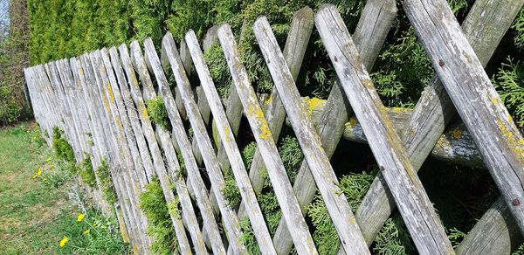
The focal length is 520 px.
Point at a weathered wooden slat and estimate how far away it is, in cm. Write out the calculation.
Location: (119, 141)
Edge pixels: (91, 53), (150, 242)
Size in pixels = sqrt((150 - 91)^2 + (242 - 53)^2) = 198 px
Actual size ≈ 109.0 cm
Distance = focal length * actual size / size in pixels = 520 * 109.0 / 198 = 286.3 cm
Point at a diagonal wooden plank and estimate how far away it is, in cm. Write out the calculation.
Location: (115, 154)
Edge pixels: (82, 56), (147, 250)
Size in pixels = sqrt((147 - 82)^2 + (250 - 56)^2) = 205 px
Actual size ≈ 116.1 cm
Distance = focal length * actual size / size in pixels = 520 * 116.1 / 205 = 294.5 cm
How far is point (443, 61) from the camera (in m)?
1.348
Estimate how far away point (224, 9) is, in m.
2.072
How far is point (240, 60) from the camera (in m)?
1.879
